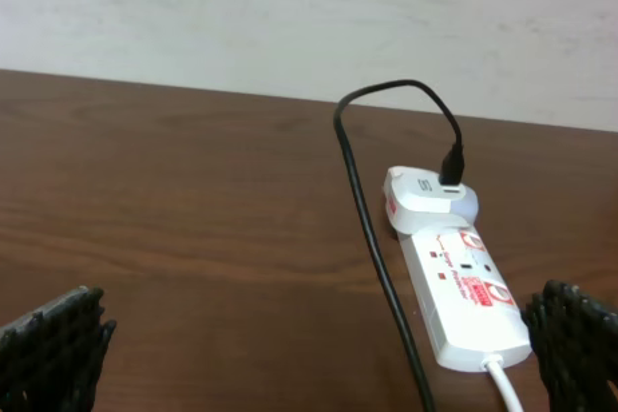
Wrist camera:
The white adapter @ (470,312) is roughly 2.4 in across.
